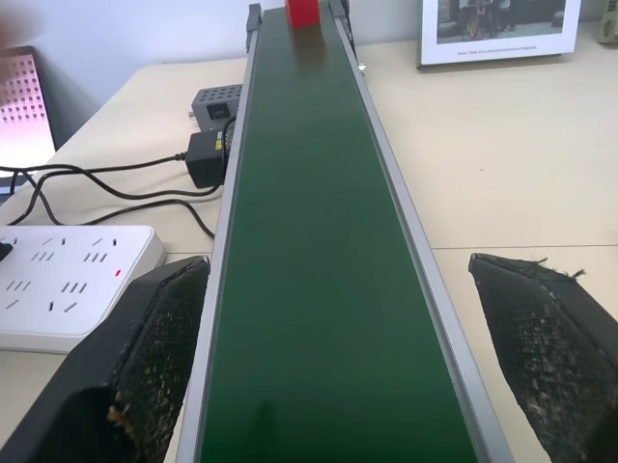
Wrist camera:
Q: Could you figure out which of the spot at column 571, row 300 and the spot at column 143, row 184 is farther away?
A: That would be the spot at column 143, row 184.
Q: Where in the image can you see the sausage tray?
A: No sausage tray in view, so I can't say.
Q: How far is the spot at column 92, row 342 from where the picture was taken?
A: It's about 64 millimetres away.
